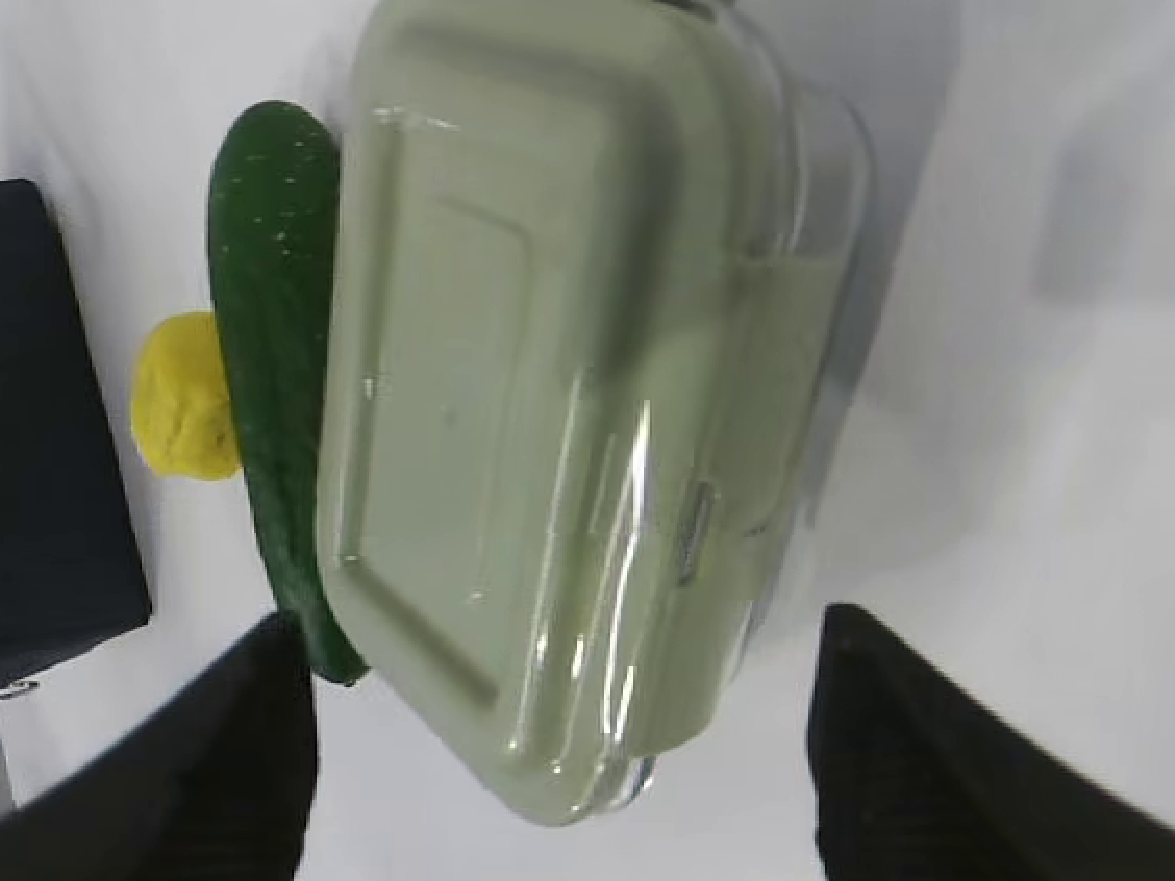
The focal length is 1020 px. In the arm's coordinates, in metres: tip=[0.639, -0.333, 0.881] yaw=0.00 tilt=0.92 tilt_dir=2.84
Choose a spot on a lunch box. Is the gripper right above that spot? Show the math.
Lunch box: at (563, 396)
Spot straight below the gripper: (942, 551)
Error right in the picture ~ -0.029 m
Error up in the picture ~ 0.029 m
Picture right, in the arm's axes = (cos(yaw), sin(yaw)) = (cos(0.00), sin(0.00)) = (1.000, 0.000)
Picture up, in the arm's axes = (-sin(yaw), cos(yaw)) = (0.000, 1.000)
Move = error right * picture right + error up * picture up = -0.029 * (1.000, 0.000) + 0.029 * (0.000, 1.000) = (-0.029, 0.029) m
Goal = tip + move = (0.639, -0.333) + (-0.029, 0.029) = (0.610, -0.304) m
Length of the move = sqrt((-0.029)**2 + 0.029**2) = 0.041 m
Lined up (within 0.02 m)? 0.041 >= 0.02, so no
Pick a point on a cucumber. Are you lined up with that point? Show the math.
Cucumber: at (282, 334)
Spot straight below the gripper: (942, 551)
Error right in the picture ~ -0.175 m
Error up in the picture ~ 0.030 m
Picture right, in the arm's axes = (cos(yaw), sin(yaw)) = (cos(0.00), sin(0.00)) = (1.000, 0.000)
Picture up, in the arm's axes = (-sin(yaw), cos(yaw)) = (0.000, 1.000)
Move = error right * picture right + error up * picture up = -0.175 * (1.000, 0.000) + 0.030 * (0.000, 1.000) = (-0.175, 0.030) m
Goal = tip + move = (0.639, -0.333) + (-0.175, 0.030) = (0.464, -0.303) m
Length of the move = sqrt((-0.175)**2 + 0.030**2) = 0.178 m
Lined up (within 0.02 m)? 0.178 >= 0.02, so no
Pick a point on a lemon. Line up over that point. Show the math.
Lemon: at (186, 405)
Spot straight below the gripper: (942, 551)
Error right in the picture ~ -0.248 m
Error up in the picture ~ 0.003 m
Picture right, in the arm's axes = (cos(yaw), sin(yaw)) = (cos(0.00), sin(0.00)) = (1.000, 0.000)
Picture up, in the arm's axes = (-sin(yaw), cos(yaw)) = (0.000, 1.000)
Move = error right * picture right + error up * picture up = -0.248 * (1.000, 0.000) + 0.003 * (0.000, 1.000) = (-0.248, 0.003) m
Goal = tip + move = (0.639, -0.333) + (-0.248, 0.003) = (0.391, -0.330) m
Length of the move = sqrt((-0.248)**2 + 0.003**2) = 0.248 m
Lined up before moving (within 0.02 m)? 0.248 >= 0.02, so no
